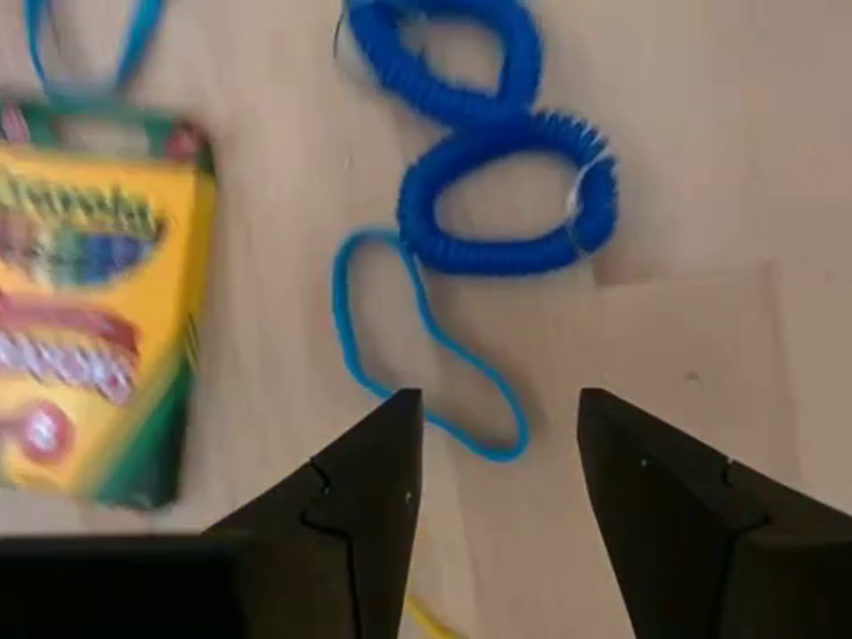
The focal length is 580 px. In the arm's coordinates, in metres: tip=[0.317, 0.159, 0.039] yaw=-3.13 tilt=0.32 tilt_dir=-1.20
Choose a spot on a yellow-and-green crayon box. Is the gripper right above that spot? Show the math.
Yellow-and-green crayon box: pixel (84, 224)
Going straight down, the gripper lands at: (514, 372)
Gap right in the image ~ -0.120 m
Gap up in the image ~ 0.041 m
Image right, in the arm's axes = (cos(yaw), sin(yaw)) = (cos(-3.13), sin(-3.13)) = (-1.000, -0.012)
Image up, in the arm's axes = (-sin(yaw), cos(yaw)) = (0.012, -1.000)
Move = gap right * image right + gap up * image up = -0.120 * (-1.000, -0.012) + 0.041 * (0.012, -1.000) = (0.120, -0.040) m
Target = tip + move = (0.317, 0.159) + (0.120, -0.040) = (0.437, 0.119) m
Length of the move = sqrt(0.120**2 + (-0.040)**2) = 0.126 m
Lined up (within 0.02 m)? 0.126 >= 0.02, so no
